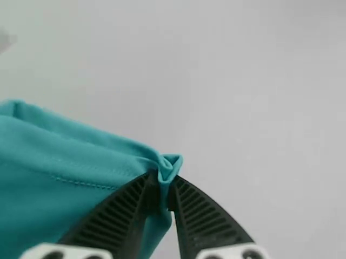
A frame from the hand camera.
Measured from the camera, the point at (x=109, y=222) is 8.9 cm away.
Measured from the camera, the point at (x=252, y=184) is 32.3 cm away.
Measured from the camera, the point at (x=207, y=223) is 8.9 cm away.
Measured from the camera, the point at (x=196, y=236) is 8.4 cm away.
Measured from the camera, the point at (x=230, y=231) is 8.5 cm away.
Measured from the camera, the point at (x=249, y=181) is 32.4 cm away.
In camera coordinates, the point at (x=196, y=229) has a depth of 8.7 cm.
